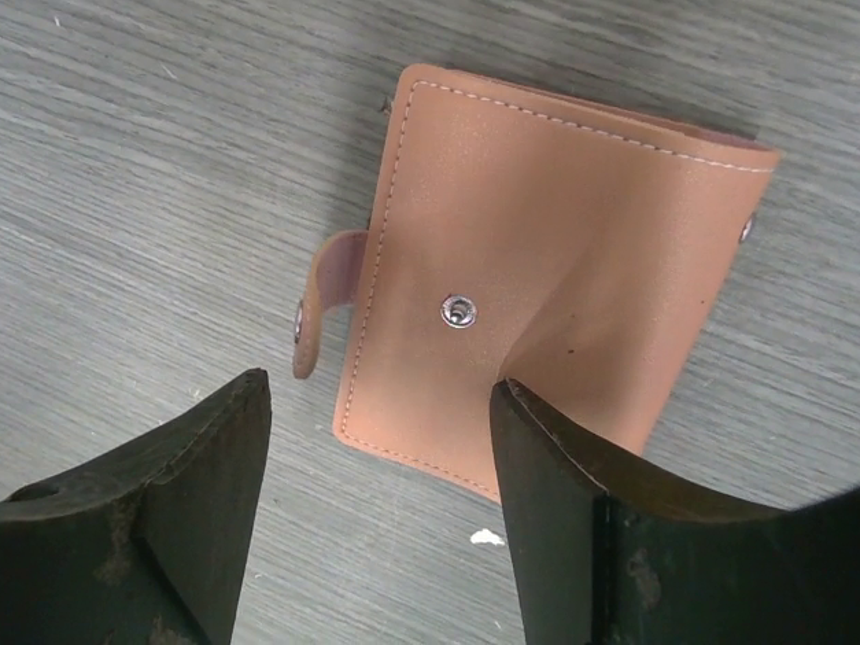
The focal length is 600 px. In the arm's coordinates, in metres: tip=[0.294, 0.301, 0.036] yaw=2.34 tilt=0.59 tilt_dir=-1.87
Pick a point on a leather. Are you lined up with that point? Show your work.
Leather: pixel (564, 209)
Going straight down, the gripper lands at: (385, 376)
Offset right in the picture ≈ 0.040 m
Offset up in the picture ≈ 0.047 m
Picture right, in the arm's axes = (cos(yaw), sin(yaw)) = (cos(2.34), sin(2.34)) = (-0.696, 0.718)
Picture up, in the arm's axes = (-sin(yaw), cos(yaw)) = (-0.718, -0.696)
Move = offset right · picture right + offset up · picture up = 0.040 · (-0.696, 0.718) + 0.047 · (-0.718, -0.696) = (-0.062, -0.004) m
Goal = tip + move = (0.294, 0.301) + (-0.062, -0.004) = (0.232, 0.297) m
Length of the move = √((-0.062)² + (-0.004)²) = 0.062 m
Lined up (within 0.02 m)? 0.062 ≥ 0.02, so no
